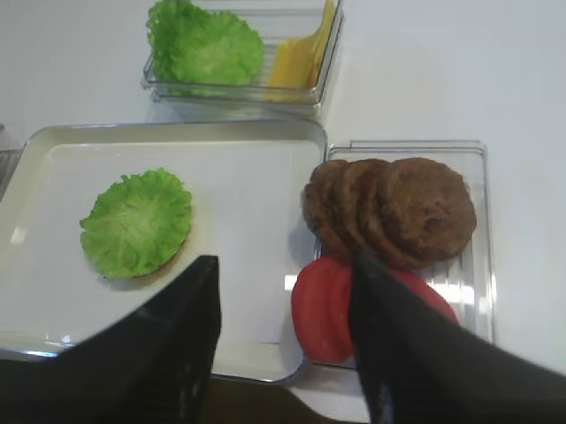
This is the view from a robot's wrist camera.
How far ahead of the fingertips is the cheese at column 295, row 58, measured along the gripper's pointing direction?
0.376 m.
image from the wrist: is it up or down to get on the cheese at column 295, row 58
Looks like up.
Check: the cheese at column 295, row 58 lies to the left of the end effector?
Nope
